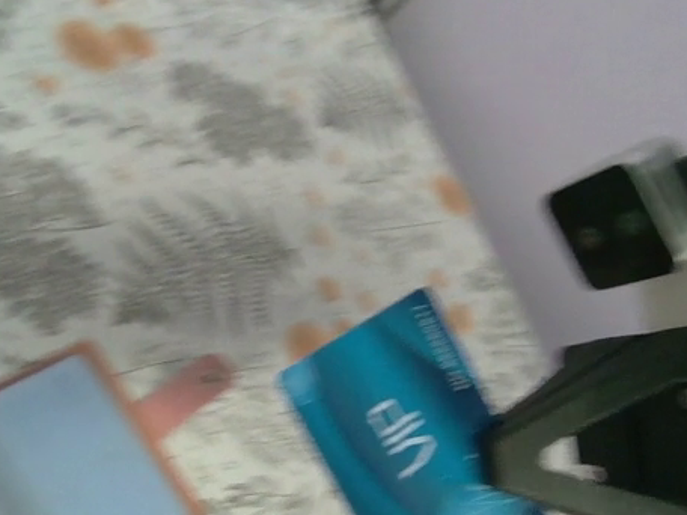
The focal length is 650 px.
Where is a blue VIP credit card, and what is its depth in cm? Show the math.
Pixel: (383, 393)
Opposite edges: (348, 501), (489, 422)
Apparent size = sqrt((489 - 348)^2 + (501 - 422)^2) = 162 px
Actual size ≈ 4.7 cm
Depth = focal length * actual size / apparent size = 650 * 4.7 / 162 = 18.9 cm
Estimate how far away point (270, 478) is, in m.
0.362
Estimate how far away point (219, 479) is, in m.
0.341
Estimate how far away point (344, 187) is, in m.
0.523
